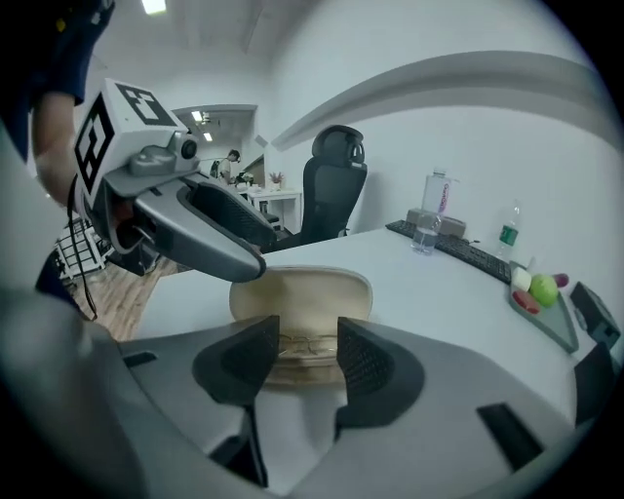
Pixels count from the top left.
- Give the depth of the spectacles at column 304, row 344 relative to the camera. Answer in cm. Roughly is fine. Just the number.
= 14
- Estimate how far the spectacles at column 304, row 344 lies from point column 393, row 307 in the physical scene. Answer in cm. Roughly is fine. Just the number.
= 15
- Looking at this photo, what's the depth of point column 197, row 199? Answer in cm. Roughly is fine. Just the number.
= 12
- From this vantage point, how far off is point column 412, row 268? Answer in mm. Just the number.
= 293
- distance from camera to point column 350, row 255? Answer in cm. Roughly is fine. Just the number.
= 35
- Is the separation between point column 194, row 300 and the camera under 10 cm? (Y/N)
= N.
